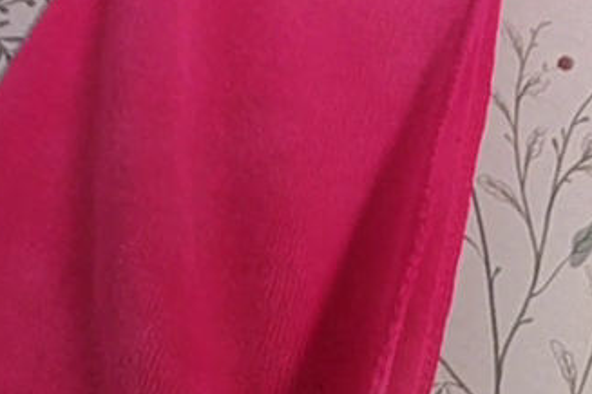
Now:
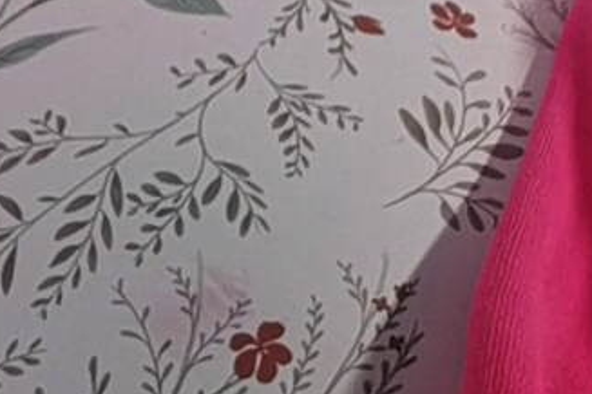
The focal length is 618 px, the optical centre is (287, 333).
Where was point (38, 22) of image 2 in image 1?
out of view
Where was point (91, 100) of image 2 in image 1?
out of view
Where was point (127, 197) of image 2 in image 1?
out of view
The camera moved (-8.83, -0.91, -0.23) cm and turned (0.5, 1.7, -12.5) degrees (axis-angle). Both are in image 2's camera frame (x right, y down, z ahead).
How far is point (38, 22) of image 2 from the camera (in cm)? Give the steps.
Match in image 1: out of view, so can't triangulate
Estimated depth ≈ 15.6 cm
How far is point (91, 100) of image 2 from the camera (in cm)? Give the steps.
Match in image 1: out of view, so can't triangulate
Estimated depth ≈ 15.2 cm
